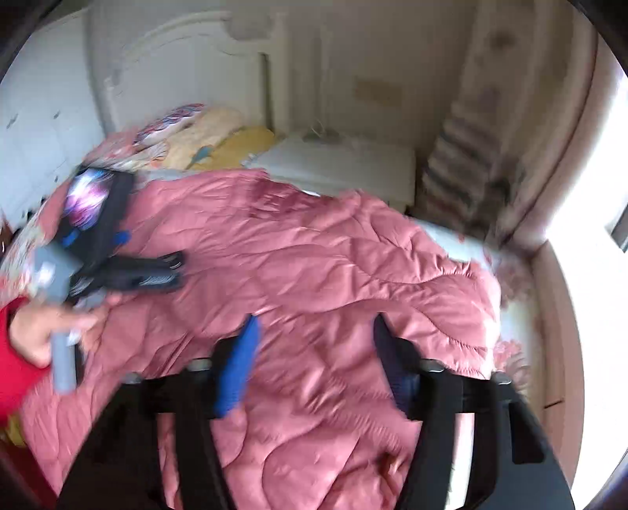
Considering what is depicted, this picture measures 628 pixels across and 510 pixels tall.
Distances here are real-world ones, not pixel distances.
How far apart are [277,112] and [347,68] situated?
0.36 meters

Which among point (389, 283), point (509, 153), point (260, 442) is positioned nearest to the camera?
point (260, 442)

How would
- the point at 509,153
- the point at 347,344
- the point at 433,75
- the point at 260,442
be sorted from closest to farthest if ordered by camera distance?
the point at 260,442, the point at 347,344, the point at 509,153, the point at 433,75

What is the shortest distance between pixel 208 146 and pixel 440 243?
2.942 ft

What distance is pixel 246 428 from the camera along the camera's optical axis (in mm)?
122

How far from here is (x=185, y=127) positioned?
801 millimetres

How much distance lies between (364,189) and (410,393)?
59.3cm

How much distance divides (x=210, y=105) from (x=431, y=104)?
1.00 metres

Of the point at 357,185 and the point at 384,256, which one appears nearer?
the point at 384,256

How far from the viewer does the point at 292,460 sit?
110 mm

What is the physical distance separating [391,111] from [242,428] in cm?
99.4

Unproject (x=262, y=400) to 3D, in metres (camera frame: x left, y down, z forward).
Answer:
(0.036, 0.094, 0.136)

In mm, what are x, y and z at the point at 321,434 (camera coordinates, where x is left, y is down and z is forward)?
(-3, 113, 123)

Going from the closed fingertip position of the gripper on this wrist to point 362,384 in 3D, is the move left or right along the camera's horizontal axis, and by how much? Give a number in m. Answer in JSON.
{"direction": "right", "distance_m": 0.030}

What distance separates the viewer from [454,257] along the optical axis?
0.26 m

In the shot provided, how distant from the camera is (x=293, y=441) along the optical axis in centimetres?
11.9

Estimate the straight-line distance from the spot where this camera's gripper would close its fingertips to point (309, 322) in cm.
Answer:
5.2

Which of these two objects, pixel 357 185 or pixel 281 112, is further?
pixel 281 112

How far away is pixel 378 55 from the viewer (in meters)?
0.62

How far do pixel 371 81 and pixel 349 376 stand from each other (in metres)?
0.94

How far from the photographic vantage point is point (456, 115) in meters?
0.47

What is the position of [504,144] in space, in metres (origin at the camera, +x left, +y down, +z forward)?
(-0.361, -0.219, 0.320)

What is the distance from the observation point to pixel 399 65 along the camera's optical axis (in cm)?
62.0

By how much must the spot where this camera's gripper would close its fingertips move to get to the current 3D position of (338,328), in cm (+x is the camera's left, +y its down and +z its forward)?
(-1.5, 1.6, 4.4)

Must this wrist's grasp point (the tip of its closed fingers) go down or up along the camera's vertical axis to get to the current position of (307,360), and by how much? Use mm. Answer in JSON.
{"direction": "down", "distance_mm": 35}

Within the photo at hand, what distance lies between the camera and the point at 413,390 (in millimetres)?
65

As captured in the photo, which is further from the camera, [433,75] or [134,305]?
[433,75]
